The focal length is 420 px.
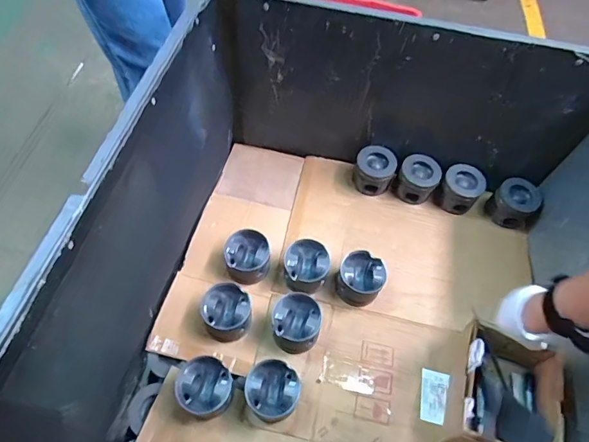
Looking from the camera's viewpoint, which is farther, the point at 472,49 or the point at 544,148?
the point at 544,148

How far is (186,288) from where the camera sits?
81.9 cm

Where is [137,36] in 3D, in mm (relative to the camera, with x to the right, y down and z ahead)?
(-284, -334, 752)

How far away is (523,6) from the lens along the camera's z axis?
192.3 centimetres

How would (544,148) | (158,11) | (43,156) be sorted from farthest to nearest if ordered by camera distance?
(43,156), (544,148), (158,11)

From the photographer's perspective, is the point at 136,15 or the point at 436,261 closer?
the point at 136,15

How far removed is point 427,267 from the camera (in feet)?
2.864

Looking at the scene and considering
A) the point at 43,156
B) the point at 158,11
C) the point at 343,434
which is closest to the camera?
the point at 343,434

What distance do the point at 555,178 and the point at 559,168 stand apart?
0.021 meters

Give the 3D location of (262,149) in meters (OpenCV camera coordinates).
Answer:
(-0.079, -0.174, 1.008)

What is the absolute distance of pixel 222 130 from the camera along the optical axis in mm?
896

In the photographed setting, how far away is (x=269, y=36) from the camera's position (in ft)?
2.510

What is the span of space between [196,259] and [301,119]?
1.222 ft

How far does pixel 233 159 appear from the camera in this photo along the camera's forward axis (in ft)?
3.322

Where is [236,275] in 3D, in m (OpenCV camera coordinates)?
(-0.113, 0.107, 0.814)

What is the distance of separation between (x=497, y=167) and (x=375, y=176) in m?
0.268

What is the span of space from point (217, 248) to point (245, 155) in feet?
0.867

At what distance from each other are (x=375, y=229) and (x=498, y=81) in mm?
368

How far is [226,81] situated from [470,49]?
454 mm

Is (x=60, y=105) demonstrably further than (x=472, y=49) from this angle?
Yes

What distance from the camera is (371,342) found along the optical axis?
2.563 ft

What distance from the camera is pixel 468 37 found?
691 millimetres

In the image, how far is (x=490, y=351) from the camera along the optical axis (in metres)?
0.744
